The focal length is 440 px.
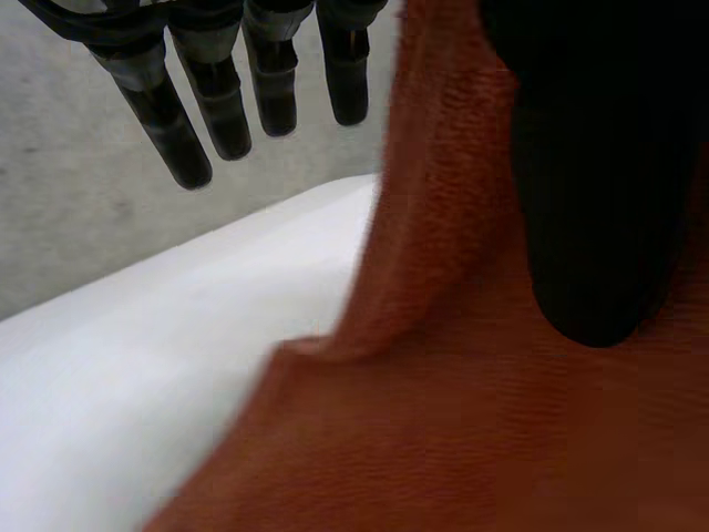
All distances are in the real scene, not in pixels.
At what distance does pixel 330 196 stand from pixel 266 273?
1.165 feet

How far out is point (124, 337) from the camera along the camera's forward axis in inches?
12.70

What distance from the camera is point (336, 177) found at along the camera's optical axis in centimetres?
94.0

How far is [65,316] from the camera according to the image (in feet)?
1.396

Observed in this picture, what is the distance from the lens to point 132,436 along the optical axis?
20.2 cm

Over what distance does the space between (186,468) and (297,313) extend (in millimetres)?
132

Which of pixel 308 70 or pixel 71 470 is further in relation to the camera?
pixel 308 70

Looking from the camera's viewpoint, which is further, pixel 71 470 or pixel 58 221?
pixel 58 221

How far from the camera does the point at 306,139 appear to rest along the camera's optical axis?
86.3cm

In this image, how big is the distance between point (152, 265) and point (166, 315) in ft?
0.783

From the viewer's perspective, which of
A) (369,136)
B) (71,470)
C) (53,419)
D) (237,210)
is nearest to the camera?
(71,470)

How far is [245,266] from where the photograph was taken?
432mm

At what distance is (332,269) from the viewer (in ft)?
1.168

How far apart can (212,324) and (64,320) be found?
0.661 feet

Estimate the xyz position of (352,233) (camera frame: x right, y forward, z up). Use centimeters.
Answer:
(-0.3, 45.5, 3.8)

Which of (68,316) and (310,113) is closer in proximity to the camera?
(68,316)

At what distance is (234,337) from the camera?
278 mm

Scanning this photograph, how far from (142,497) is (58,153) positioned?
0.503m

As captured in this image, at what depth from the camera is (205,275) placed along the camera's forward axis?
43.6 cm

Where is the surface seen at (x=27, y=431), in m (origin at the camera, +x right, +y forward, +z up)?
(-0.174, 0.228, -0.086)

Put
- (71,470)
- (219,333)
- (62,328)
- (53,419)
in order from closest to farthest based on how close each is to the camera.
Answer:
(71,470) < (53,419) < (219,333) < (62,328)

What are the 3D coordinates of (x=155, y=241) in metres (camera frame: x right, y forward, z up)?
(-0.286, 0.620, 0.041)

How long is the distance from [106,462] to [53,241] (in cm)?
43.1
